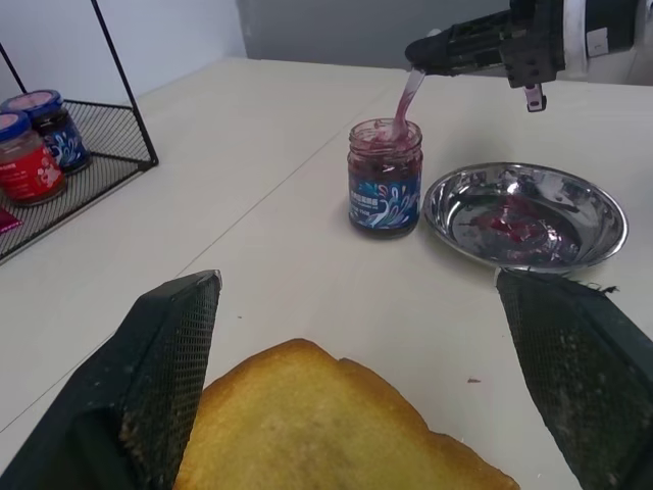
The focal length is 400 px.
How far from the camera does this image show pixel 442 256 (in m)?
0.301

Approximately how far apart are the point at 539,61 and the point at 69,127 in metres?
0.471

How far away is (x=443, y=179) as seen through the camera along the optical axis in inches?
13.28

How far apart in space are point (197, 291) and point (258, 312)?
195 mm

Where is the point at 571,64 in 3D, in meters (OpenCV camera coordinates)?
(0.144, -0.107, 0.233)

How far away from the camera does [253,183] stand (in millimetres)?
416

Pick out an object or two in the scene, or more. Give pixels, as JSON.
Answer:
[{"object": "spoon", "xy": [405, 96]}]

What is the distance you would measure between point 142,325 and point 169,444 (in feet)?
0.069

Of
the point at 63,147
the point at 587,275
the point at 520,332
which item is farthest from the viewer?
the point at 63,147

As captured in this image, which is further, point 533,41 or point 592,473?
point 533,41

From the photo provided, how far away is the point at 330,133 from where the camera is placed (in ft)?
1.610

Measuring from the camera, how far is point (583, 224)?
29.6 cm

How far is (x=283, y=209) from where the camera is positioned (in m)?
0.371

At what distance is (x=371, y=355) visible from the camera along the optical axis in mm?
241

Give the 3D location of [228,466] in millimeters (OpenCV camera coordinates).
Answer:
(-43, 97, 179)

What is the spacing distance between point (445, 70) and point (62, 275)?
33.9 cm

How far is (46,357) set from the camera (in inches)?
10.41

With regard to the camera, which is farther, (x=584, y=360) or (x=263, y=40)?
(x=263, y=40)
